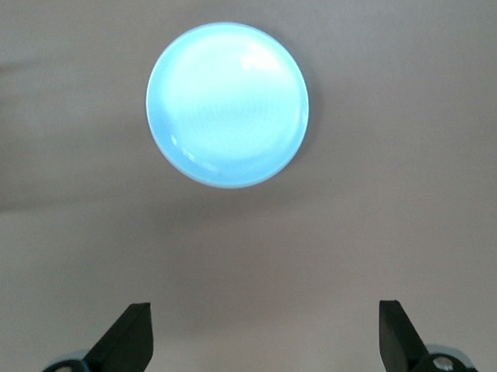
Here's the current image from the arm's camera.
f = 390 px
Projected onto the approach axis, the distance from the fingertips to the plate at (228, 104) comes to 30.7 cm.
In the eye-in-hand camera, the up/down gap between the gripper's aim and the plate at (228, 104) is 10.1 cm up.
Relative to the jaws, the side-to-side position of the plate at (228, 104) is 6.1 cm left.
